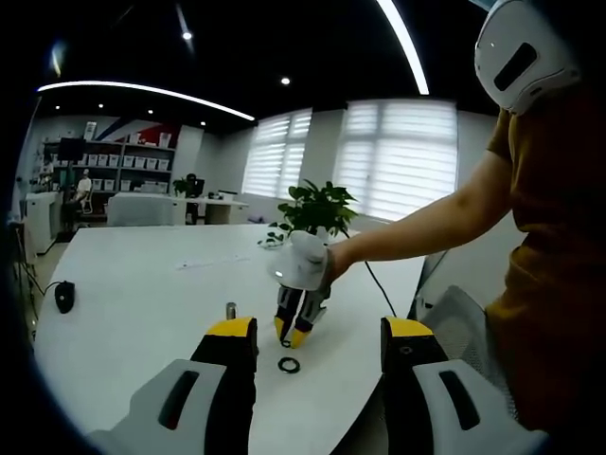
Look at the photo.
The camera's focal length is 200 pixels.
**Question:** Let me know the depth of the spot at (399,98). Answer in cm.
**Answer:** 223.5

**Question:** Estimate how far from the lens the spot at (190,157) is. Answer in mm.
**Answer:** 4219

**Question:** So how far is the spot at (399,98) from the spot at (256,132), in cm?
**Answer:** 315.9

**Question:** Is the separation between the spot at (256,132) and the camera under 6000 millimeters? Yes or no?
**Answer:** Yes.

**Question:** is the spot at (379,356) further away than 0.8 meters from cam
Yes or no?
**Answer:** No.

